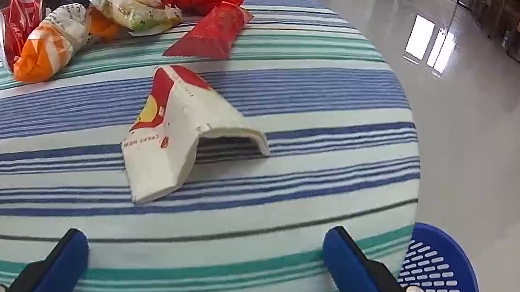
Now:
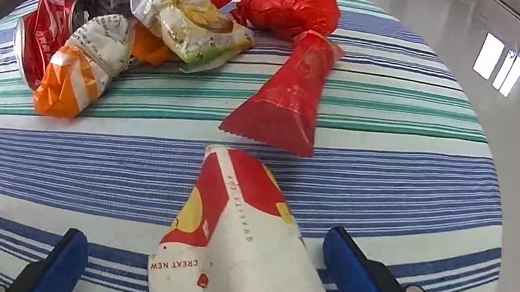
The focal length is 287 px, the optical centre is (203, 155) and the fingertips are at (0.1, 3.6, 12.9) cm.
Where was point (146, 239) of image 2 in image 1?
[118, 135]
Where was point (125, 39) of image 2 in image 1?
[84, 21]
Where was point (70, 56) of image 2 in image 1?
[45, 32]
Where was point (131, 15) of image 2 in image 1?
[88, 3]
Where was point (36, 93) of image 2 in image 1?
[17, 64]
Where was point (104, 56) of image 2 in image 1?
[70, 32]
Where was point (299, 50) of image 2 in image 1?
[214, 10]
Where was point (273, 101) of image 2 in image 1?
[197, 35]
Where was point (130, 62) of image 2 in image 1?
[88, 39]
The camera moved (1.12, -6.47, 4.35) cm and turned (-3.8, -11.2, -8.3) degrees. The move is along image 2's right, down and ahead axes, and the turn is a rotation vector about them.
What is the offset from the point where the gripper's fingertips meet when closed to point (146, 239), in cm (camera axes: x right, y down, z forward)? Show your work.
Match in image 1: (118, 135)
Lens distortion: small
Corrected for the turn = (118, 135) rotated by (3.8, 11.2, 8.3) degrees = (181, 109)
Shift in y = 109 − 239 = -130 px
Pixels from centre = 109 − 155 = -46 px
Depth = (focal length × move down − pixels from centre × move ahead) ÷ shift = (287 × (-6.47) − (-46) × 4.35) ÷ (-130) = (-1856.89 − (-200.1)) ÷ (-130) = -1656.79 ÷ (-130) = 12.7 cm
Right of the camera ≈ -2.7 cm
Down from the camera ≈ 3.9 cm
Offset = (right, down, depth) − fingertips = (-2.7, 3.9, 12.7) − (0.1, 3.6, 12.9) = (-2.8, 0.3, -0.2) cm
Between the fingers? maybe
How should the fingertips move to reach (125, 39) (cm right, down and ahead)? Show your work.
Match in image 1: (84, 21)
Lens distortion: too large to triangulate
Depth ≈ 17.8 cm
Right of the camera ≈ -5.3 cm
Down from the camera ≈ -7.8 cm
Offset = (right, down, depth) − fingertips = (-5.3, -7.8, 17.8) − (0.1, 3.6, 12.9) = (-5.4, -11.4, 4.9) cm
Between the fingers? no
